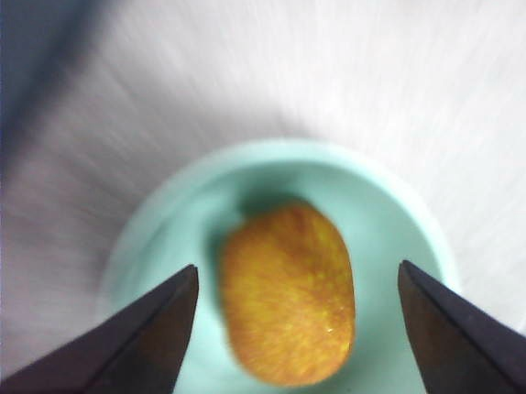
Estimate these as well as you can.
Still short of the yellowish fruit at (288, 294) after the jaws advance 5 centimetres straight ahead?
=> Nope.
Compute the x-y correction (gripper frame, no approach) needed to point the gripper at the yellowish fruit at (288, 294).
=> Left by 0.5 centimetres, down by 2.4 centimetres.
